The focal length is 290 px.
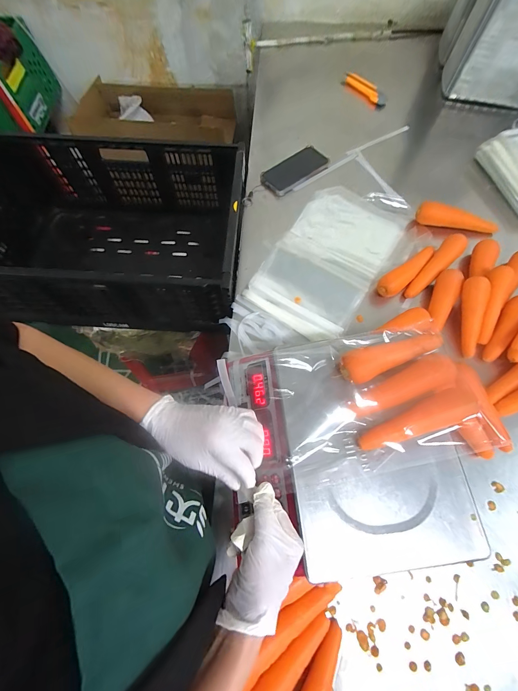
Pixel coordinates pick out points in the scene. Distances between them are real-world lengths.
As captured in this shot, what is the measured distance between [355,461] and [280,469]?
0.10 m

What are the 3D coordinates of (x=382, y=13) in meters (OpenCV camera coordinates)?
(0.385, -1.035, 0.907)

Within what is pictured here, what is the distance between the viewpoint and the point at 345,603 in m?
0.41

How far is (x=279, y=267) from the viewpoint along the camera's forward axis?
1.957 ft

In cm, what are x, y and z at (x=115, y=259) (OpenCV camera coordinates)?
(-41.1, -24.6, 83.2)

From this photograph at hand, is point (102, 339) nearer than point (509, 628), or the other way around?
point (509, 628)

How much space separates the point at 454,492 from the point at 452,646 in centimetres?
22.6

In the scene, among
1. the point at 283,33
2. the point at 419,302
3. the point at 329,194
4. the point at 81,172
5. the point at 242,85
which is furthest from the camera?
the point at 242,85

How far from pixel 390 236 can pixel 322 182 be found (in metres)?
0.21

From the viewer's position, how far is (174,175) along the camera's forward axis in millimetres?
754

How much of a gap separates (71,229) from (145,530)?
926 millimetres

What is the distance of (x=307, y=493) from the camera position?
36.8cm

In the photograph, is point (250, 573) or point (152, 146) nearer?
point (250, 573)

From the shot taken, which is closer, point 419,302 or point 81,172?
point 419,302

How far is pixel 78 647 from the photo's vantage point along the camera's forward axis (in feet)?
0.48

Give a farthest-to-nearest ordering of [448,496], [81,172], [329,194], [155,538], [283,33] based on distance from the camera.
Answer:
[283,33] → [81,172] → [329,194] → [448,496] → [155,538]

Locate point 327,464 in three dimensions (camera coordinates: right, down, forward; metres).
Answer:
(0.089, 0.155, 0.379)

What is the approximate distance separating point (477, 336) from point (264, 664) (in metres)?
0.60

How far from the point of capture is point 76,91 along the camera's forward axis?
1.30 metres

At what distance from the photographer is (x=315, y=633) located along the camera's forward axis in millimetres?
384

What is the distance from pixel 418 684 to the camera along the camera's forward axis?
1.248 ft

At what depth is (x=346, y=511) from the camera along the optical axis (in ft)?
1.18

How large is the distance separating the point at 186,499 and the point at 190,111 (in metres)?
1.44
